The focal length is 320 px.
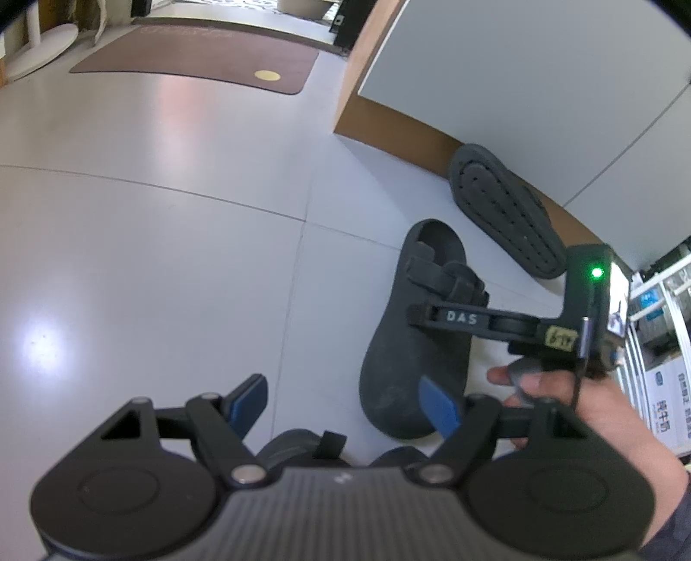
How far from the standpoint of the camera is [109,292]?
25.7cm

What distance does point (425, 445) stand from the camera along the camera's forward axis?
307mm

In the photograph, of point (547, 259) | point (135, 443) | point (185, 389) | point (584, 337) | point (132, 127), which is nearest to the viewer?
point (135, 443)

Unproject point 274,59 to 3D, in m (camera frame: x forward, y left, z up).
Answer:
(0.578, 0.164, 0.578)

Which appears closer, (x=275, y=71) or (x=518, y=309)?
(x=518, y=309)

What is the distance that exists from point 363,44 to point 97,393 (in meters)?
0.740

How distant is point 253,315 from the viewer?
308 mm

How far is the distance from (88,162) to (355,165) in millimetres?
412

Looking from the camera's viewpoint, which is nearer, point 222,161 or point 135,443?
point 135,443

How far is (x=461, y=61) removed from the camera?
0.337m

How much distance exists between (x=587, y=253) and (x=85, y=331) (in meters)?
0.423

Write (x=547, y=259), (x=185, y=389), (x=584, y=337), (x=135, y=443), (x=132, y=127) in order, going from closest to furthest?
(x=135, y=443)
(x=584, y=337)
(x=185, y=389)
(x=132, y=127)
(x=547, y=259)

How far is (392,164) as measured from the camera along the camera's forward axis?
0.512 m

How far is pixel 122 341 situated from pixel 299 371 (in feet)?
0.580

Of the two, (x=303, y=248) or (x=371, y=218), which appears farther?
(x=371, y=218)

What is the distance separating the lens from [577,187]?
493 mm

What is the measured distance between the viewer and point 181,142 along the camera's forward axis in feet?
1.222

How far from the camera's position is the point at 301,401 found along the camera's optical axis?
0.943 ft

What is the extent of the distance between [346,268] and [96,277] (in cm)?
28.6

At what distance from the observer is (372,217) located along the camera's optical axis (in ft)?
1.412

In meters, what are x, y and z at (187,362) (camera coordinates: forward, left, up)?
(0.263, 0.143, -0.054)

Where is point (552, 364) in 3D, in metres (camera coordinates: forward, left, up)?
(0.194, -0.153, -0.045)

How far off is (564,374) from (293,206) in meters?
0.348
